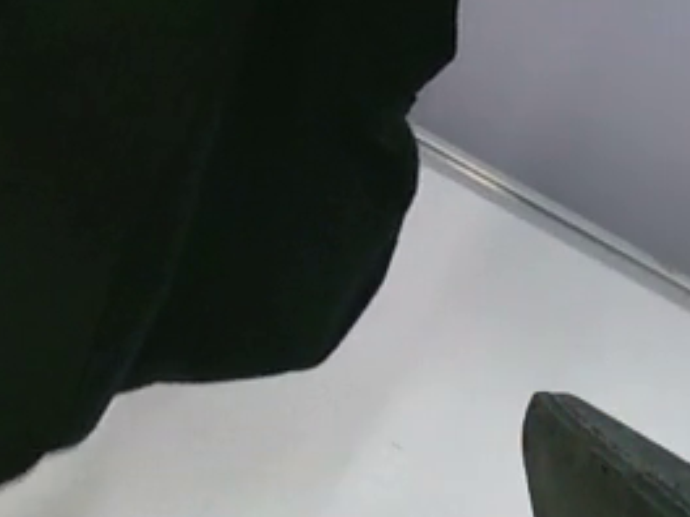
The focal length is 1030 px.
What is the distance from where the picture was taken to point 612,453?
0.381ft

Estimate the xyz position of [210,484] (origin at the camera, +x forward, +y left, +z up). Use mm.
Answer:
(457, 61, -102)

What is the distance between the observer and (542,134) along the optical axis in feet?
2.220

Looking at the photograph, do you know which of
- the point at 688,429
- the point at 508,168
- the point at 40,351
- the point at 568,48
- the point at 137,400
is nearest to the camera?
the point at 40,351

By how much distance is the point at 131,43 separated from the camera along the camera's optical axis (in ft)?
0.569

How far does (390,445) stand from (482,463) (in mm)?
47

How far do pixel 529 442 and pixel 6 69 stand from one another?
107mm

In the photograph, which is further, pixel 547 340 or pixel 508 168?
pixel 508 168

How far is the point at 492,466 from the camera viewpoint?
1.663 feet

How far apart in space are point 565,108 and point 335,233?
1.509ft

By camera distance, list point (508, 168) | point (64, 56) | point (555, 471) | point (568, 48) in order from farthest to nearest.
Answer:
point (508, 168), point (568, 48), point (64, 56), point (555, 471)

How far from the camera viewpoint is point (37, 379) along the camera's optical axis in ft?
0.655

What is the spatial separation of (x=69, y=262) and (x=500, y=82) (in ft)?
1.687

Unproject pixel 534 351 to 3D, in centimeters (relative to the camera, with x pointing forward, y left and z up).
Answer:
(56.6, -10.3, -5.1)

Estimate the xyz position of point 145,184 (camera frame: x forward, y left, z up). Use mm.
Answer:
(188, 37, 14)

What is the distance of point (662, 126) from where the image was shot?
63.6 cm

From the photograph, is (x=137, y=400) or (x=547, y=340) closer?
(x=137, y=400)

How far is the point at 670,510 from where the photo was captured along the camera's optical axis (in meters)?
0.098

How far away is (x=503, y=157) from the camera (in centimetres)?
69.9

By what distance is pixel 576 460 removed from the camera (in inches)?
5.03

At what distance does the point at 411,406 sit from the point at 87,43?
370mm

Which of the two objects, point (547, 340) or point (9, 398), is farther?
point (547, 340)

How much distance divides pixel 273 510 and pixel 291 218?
0.863 feet
